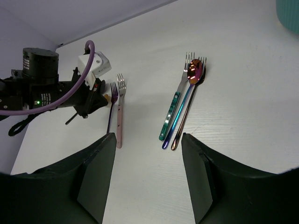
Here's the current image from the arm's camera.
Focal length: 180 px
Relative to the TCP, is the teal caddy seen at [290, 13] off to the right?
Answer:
Yes
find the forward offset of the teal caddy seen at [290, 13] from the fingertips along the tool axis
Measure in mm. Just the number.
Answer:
232
